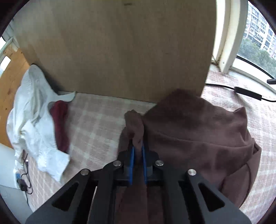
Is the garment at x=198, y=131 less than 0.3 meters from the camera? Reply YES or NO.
YES
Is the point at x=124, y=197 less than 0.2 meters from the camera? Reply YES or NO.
YES
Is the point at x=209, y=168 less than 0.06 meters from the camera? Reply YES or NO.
NO
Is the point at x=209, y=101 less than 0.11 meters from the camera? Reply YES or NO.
NO
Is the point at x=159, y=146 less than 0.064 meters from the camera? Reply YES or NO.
NO
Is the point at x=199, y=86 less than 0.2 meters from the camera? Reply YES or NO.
YES
